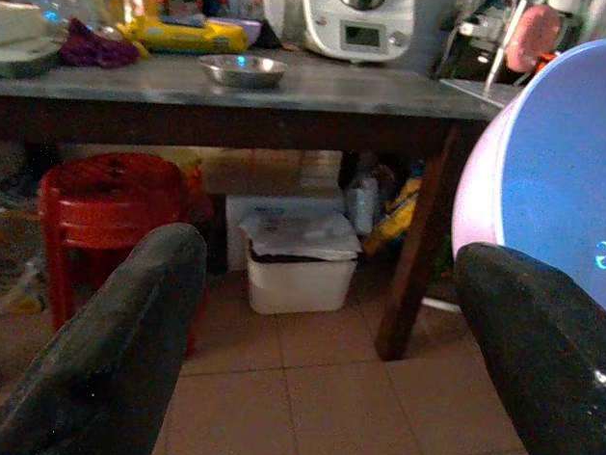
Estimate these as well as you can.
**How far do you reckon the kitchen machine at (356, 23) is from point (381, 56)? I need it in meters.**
Roughly 0.101 m in a straight line.

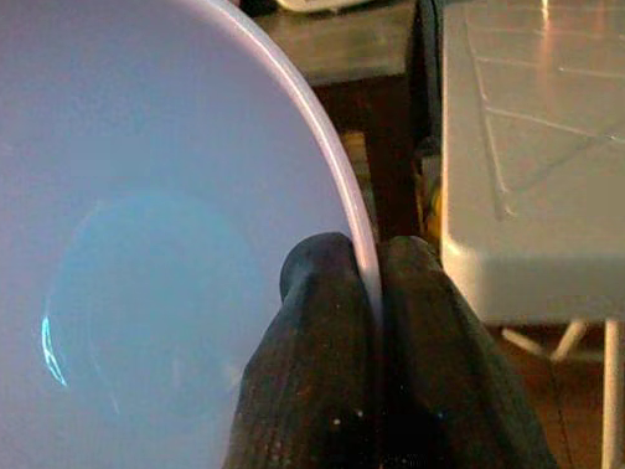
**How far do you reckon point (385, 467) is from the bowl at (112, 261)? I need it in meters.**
Roughly 0.095 m in a straight line.

